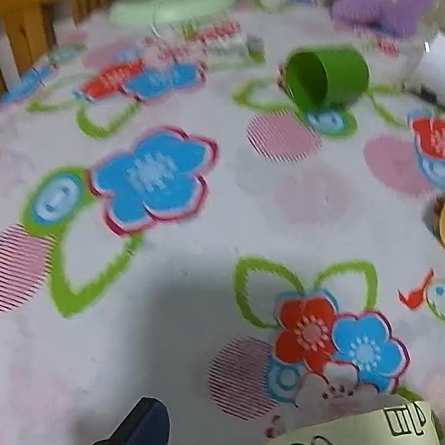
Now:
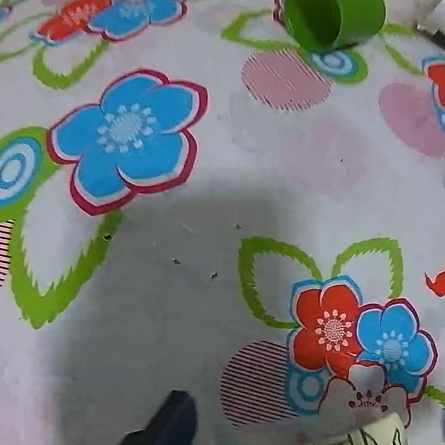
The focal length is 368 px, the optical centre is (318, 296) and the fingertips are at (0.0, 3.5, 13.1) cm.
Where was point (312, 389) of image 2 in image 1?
[290, 380]
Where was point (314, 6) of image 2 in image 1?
[309, 74]
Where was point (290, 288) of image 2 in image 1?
[276, 298]
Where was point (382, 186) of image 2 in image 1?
[363, 219]
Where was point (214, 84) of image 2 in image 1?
[224, 140]
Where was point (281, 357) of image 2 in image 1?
[264, 351]
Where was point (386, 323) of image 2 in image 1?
[360, 329]
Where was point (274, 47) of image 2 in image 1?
[276, 109]
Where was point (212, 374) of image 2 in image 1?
[204, 363]
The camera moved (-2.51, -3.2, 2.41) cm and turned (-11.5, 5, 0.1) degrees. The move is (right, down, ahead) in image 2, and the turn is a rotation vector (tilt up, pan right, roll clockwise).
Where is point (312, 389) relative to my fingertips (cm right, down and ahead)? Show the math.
Same point in image 1: (290, 380)
Lens distortion: small
Corrected for the turn = (290, 380) rotated by (11.5, -5, -0.1) degrees = (258, 305)
Parallax in y = 305 - 389 = -84 px
Pixels from centre = 305 - 296 = 9 px
Depth = (focal length × move down - pixels from centre × move ahead) / parallax = (368 × (-3.2) - 9 × 2.41) / (-84) = (-1177.6 - 21.69) / (-84) = -1199.29 / (-84) = 14.3 cm
Right of the camera = (x - centre x) × depth / focal length = (312 - 318) × 14.3 / 368 = -0.2 cm
Down from the camera = (y - centre y) × depth / focal length = (389 - 296) × 14.3 / 368 = 3.6 cm
Offset = (right, down, depth) - fingertips = (-0.2, 3.6, 14.3) - (0.0, 3.5, 13.1) = (-0.2, 0.1, 1.2) cm
Between the fingers? maybe
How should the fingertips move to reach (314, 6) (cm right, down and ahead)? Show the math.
Same point in image 1: (309, 74)
Lens distortion: too large to triangulate
Estimated depth ≈ 18.9 cm
Right of the camera ≈ -0.2 cm
Down from the camera ≈ -19.4 cm
Offset = (right, down, depth) - fingertips = (-0.2, -19.4, 18.9) - (0.0, 3.5, 13.1) = (-0.2, -22.9, 5.8) cm
Between the fingers? no
